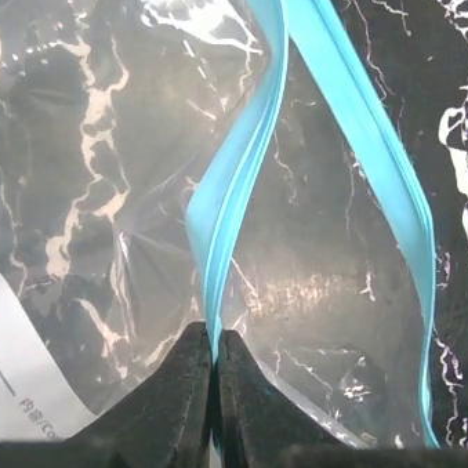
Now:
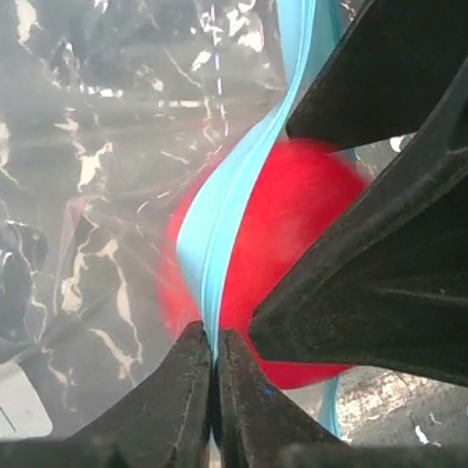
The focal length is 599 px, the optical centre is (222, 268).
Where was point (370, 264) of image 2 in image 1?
moved
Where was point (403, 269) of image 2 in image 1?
moved
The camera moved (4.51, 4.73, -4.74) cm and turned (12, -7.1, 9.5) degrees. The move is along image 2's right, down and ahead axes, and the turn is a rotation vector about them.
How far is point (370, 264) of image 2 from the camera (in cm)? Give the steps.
Same point in image 1: it moved, so can't triangulate
Depth ~ 11.6 cm
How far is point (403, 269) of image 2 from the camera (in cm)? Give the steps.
Same point in image 1: it moved, so can't triangulate
Depth ~ 11.5 cm
